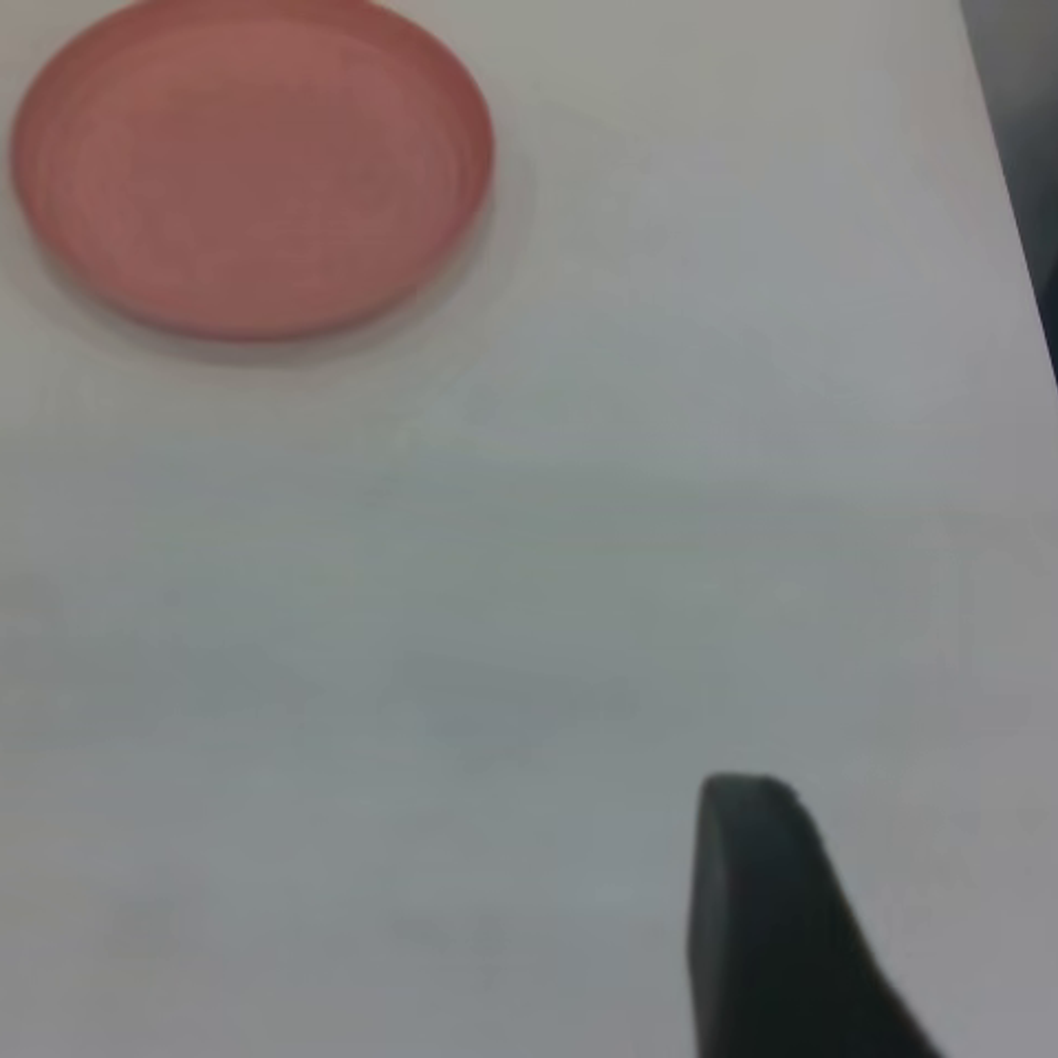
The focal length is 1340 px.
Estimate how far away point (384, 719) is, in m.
0.47
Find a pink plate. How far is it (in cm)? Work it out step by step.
Location: (243, 166)
Opposite edges: (14, 169), (490, 169)
Size in the image = 490 − 14 = 476 px
True size ≈ 20.1 cm
Depth = focal length × true size ÷ size in the image = 1340 × 20.1 ÷ 476 = 56.6 cm
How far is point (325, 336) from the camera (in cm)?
54.8
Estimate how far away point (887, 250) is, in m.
0.58
